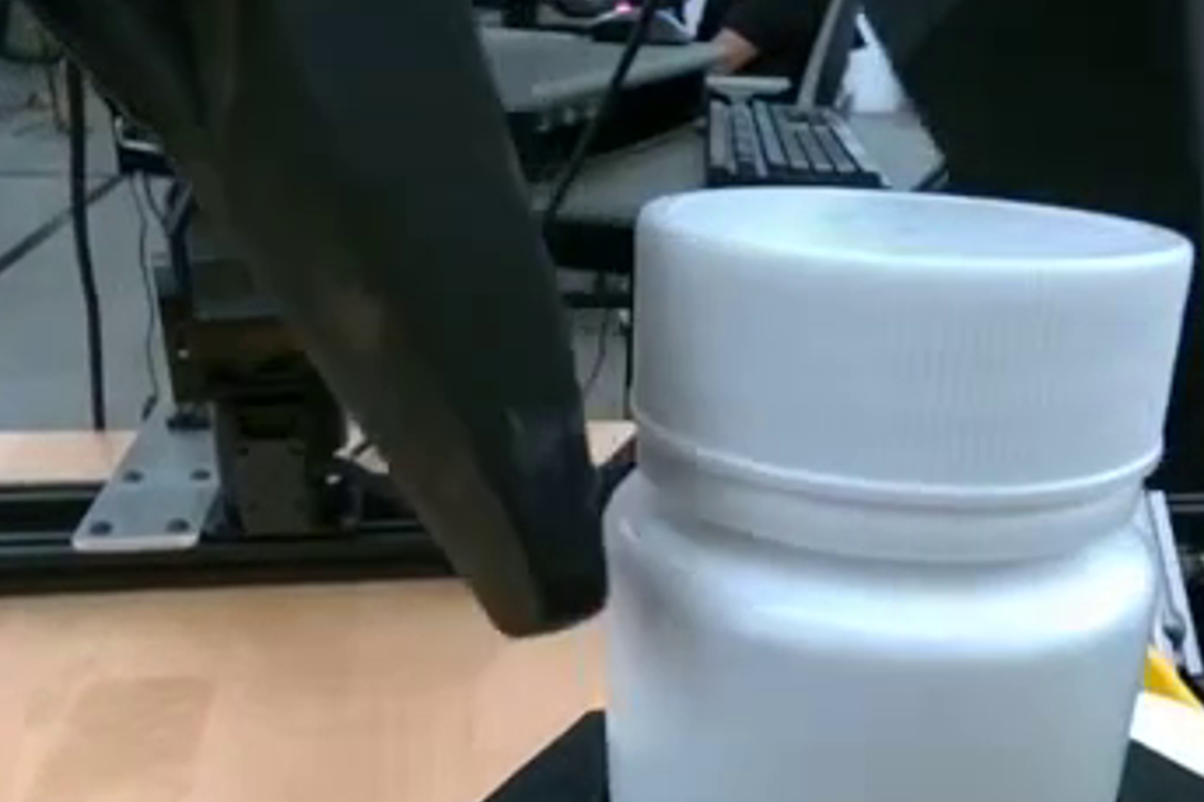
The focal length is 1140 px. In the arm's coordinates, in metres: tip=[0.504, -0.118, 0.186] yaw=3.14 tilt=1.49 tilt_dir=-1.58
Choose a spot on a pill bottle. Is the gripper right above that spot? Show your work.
Pill bottle: at (880, 674)
Where the gripper would land: below the image
Error right in the image ≈ -0.002 m
Error up in the image ≈ -0.035 m (as if seen from straight overhead; perspective puts the point's pixel above the landing spot)
Image right, in the arm's axes = (cos(yaw), sin(yaw)) = (cos(3.14), sin(3.14)) = (-1.000, 0.002)
Image up, in the arm's axes = (-sin(yaw), cos(yaw)) = (-0.002, -1.000)
Move = error right × image right + error up × image up = -0.002 × (-1.000, 0.002) + (-0.035) × (-0.002, -1.000) = (0.002, 0.035) m
Goal = tip + move = (0.504, -0.118) + (0.002, 0.035) = (0.506, -0.083) m
Distance to move = √(0.002² + 0.035²) = 0.035 m
Lined up (within 0.02 m)? 0.035 ≥ 0.02, so no
